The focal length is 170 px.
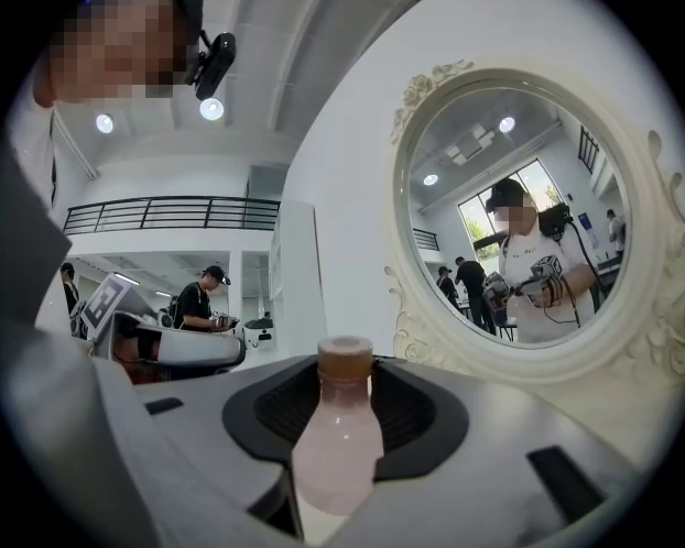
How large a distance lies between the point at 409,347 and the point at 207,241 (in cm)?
364.9

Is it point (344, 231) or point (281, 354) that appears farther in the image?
point (281, 354)

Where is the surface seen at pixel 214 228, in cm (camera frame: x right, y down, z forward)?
(-254.0, -89.4, 276.1)

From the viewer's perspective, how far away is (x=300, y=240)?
1.115 metres

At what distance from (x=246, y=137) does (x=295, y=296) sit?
17.169ft

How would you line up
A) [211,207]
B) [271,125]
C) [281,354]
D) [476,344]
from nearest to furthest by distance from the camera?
[476,344] → [281,354] → [211,207] → [271,125]

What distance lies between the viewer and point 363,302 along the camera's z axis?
2.090 ft

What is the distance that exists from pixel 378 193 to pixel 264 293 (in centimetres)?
428.6

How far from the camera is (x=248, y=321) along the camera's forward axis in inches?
83.74

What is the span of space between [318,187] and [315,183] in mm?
133

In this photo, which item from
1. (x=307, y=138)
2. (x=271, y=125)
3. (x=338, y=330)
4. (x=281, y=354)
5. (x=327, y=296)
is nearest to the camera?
(x=338, y=330)

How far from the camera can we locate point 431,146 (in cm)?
34.5

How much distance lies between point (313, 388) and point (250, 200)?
418.1 cm

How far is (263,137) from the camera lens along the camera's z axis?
12.083 feet

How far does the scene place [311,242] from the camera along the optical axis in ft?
3.769

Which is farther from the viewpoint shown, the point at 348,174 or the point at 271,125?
the point at 271,125

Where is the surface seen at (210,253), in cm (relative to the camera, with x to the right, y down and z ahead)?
(-253.7, -38.3, 271.8)

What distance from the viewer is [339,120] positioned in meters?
0.816

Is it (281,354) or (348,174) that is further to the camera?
(281,354)

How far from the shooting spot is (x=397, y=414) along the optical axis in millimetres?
73

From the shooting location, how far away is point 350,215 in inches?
28.21

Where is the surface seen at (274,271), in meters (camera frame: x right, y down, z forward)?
(-0.661, -0.026, 1.559)

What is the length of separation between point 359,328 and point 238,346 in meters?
0.582
